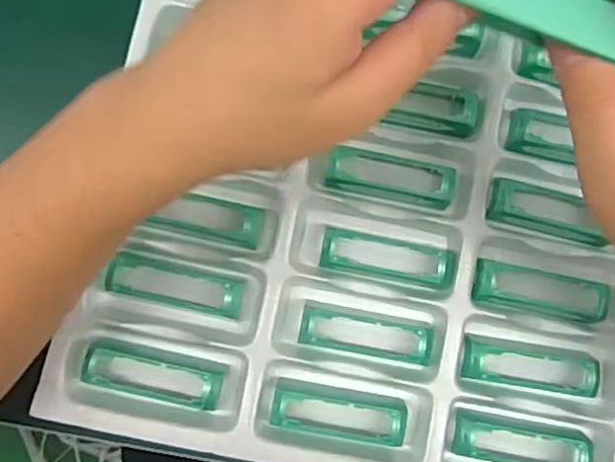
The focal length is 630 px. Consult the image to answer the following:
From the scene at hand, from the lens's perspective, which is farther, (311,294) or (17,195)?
(311,294)

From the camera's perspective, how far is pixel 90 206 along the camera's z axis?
0.248 m

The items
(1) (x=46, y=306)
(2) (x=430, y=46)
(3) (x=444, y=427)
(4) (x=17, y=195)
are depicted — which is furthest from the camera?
(3) (x=444, y=427)

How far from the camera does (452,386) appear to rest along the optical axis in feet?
1.219

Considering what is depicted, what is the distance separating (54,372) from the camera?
1.224 ft

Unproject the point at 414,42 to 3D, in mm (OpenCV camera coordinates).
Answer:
(37, -65, 214)

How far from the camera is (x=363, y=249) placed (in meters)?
0.396

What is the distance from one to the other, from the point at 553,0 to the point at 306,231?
0.221m

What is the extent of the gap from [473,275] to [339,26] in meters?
0.228

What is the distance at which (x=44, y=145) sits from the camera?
0.253m

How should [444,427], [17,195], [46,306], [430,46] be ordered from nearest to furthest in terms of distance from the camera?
[430,46] → [17,195] → [46,306] → [444,427]

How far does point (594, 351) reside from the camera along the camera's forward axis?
390mm

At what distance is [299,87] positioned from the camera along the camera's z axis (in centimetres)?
20.9

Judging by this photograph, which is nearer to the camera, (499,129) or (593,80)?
(593,80)

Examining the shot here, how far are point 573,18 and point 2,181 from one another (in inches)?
8.95

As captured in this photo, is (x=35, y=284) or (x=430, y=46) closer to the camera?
(x=430, y=46)

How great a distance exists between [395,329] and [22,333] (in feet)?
0.644

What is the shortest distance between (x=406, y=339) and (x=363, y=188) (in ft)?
0.310

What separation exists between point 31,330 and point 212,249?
0.377 feet

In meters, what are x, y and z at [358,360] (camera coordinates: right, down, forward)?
(0.032, 0.077, 0.378)

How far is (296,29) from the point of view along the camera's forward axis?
19.6cm

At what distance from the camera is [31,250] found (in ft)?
0.847

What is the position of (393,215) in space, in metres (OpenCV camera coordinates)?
(0.055, -0.010, 0.393)
